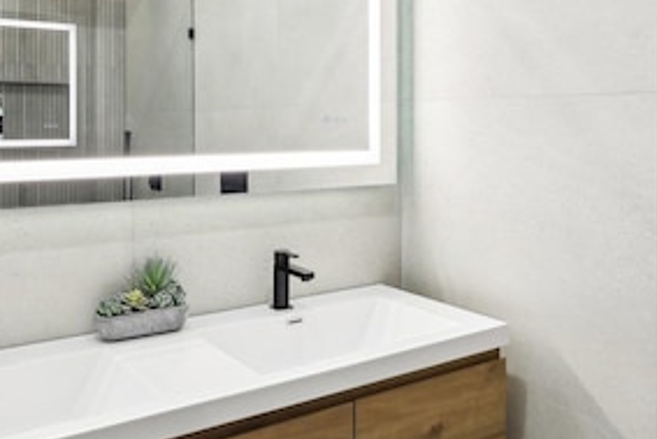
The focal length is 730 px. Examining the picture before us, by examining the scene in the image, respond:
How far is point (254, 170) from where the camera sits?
6.08 feet

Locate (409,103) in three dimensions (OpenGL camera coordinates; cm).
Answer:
(24, 34, -208)

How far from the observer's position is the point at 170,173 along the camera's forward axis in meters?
1.72

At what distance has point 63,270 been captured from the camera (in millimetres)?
1608

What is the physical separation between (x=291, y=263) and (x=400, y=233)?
391 millimetres

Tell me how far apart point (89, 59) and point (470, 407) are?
3.67ft

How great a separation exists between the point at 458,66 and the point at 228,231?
739 millimetres

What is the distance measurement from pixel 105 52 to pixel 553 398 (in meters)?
1.28

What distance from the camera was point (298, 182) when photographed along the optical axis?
1.93 meters

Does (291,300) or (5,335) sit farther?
(291,300)

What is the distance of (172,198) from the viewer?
1735 millimetres

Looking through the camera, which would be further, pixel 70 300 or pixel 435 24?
pixel 435 24

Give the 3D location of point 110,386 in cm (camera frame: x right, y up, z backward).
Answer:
(-42, -31, -148)

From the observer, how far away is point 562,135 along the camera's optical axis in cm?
164

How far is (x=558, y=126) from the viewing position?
1.65m

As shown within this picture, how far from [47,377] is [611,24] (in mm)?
1356

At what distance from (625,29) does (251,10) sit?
90 centimetres

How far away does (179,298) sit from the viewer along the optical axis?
1679 millimetres

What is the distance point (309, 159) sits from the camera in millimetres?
1952

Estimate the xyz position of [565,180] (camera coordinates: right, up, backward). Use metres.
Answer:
(0.54, 0.09, -1.65)

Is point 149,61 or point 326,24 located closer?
point 149,61
